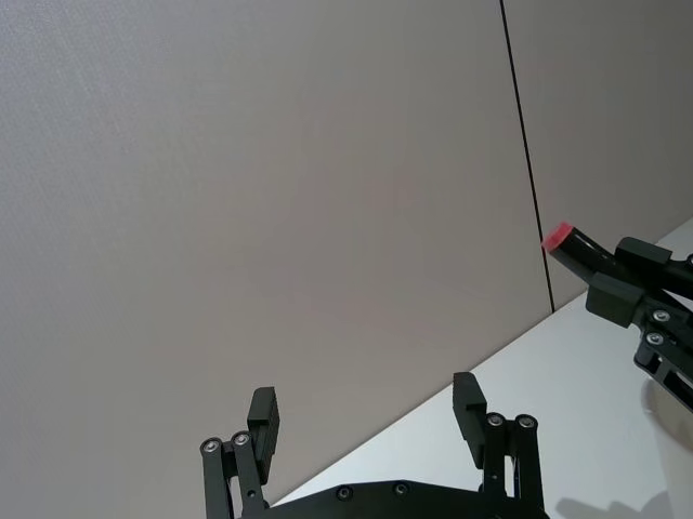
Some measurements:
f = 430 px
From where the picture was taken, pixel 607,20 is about 20.4 in away.
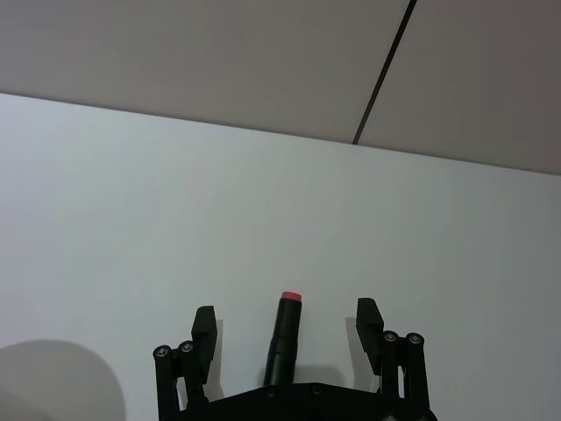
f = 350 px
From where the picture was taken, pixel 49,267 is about 9.9 in away.
